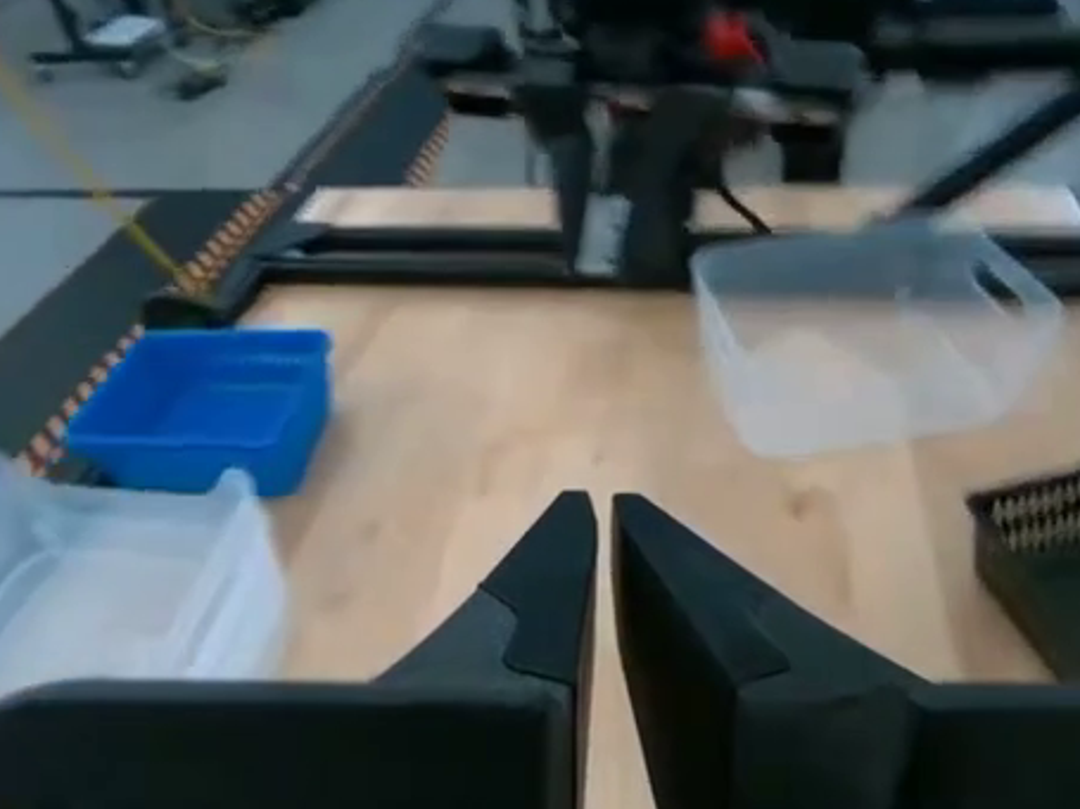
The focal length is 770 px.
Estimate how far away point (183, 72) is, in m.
3.763
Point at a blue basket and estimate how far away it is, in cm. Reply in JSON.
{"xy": [210, 404], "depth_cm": 57.8}
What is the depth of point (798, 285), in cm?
59.2
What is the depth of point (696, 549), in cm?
8.6
